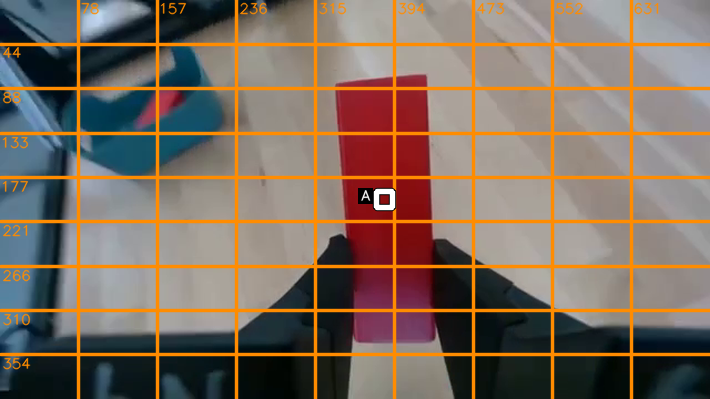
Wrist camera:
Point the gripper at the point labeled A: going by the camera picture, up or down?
Up.
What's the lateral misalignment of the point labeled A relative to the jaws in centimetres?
Left 0.2 cm.
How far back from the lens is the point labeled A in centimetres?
About 9.8 cm.
